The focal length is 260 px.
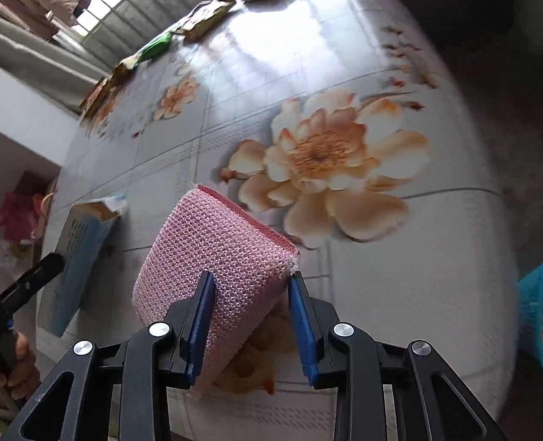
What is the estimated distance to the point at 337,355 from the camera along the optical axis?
7.1 cm

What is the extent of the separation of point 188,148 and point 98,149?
23.5 centimetres

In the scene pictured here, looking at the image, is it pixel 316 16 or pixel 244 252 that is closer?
pixel 244 252

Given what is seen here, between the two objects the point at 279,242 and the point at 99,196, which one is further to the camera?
the point at 99,196

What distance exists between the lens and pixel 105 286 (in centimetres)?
21.7

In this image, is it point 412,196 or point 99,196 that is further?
point 99,196

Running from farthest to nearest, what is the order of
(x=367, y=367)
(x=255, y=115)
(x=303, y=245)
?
(x=255, y=115)
(x=303, y=245)
(x=367, y=367)

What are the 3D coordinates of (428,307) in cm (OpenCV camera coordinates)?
(7.5, 4.1, 10.4)

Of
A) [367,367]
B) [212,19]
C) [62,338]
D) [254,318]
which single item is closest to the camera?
[367,367]

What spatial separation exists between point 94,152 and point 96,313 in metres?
0.27

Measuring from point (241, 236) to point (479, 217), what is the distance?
124 mm

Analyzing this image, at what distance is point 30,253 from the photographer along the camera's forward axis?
80.8cm

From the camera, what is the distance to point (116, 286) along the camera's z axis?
209 mm

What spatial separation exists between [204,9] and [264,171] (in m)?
0.35

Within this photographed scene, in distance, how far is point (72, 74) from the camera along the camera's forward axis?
958 mm

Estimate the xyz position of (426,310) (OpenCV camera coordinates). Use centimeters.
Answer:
(7.4, 4.3, 10.4)

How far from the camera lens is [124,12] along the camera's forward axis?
144.0cm

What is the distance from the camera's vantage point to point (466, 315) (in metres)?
0.09

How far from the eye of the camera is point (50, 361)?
24.5 cm

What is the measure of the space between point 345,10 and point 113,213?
0.31m

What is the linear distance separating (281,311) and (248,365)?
0.04 metres

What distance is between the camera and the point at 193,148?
21.7 centimetres

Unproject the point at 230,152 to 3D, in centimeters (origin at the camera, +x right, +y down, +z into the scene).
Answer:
(-3.1, -5.2, 19.4)
